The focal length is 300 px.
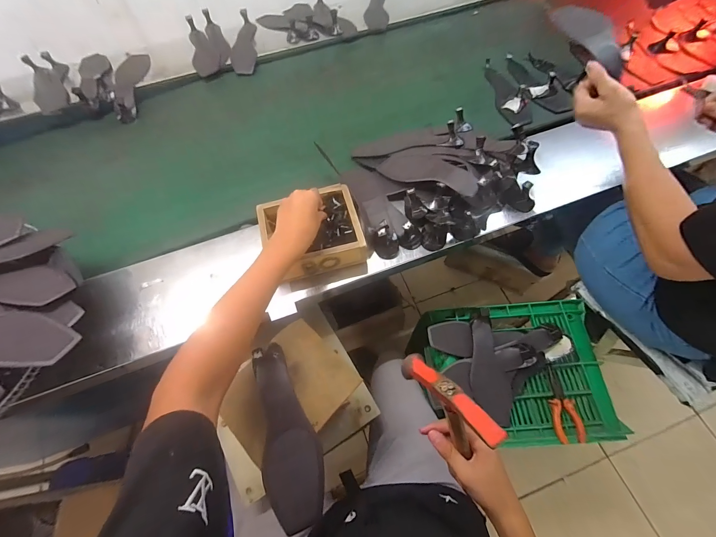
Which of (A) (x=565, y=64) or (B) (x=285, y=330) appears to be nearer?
(B) (x=285, y=330)

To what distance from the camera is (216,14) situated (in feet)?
4.82

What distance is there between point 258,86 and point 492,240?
0.93 meters

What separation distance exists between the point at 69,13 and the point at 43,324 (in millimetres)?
1642

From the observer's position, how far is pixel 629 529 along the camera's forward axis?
101.7cm

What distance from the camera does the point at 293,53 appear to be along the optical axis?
2.956 feet

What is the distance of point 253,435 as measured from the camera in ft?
1.46

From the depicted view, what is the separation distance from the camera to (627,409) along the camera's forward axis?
121.5 cm

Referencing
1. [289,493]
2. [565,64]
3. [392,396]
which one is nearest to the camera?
[289,493]

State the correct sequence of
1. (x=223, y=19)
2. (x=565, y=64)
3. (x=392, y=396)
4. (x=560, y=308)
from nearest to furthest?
(x=392, y=396) < (x=560, y=308) < (x=565, y=64) < (x=223, y=19)

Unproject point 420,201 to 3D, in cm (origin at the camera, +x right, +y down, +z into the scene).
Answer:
(12.2, -13.0, 59.6)

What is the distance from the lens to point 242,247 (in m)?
0.61

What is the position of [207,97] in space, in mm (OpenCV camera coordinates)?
(-427, -486, 866)

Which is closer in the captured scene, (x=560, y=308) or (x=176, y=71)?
(x=560, y=308)

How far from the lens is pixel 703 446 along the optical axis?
1.10 metres

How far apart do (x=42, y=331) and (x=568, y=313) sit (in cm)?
102.1

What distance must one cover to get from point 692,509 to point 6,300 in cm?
189.4

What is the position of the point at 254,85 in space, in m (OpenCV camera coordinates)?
(-0.293, -0.516, 0.861)

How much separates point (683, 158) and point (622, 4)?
0.51m

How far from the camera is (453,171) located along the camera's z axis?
58.9 centimetres

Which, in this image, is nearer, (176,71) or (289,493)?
(289,493)

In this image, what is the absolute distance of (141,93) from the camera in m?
0.84

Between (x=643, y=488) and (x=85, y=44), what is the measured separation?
9.389ft
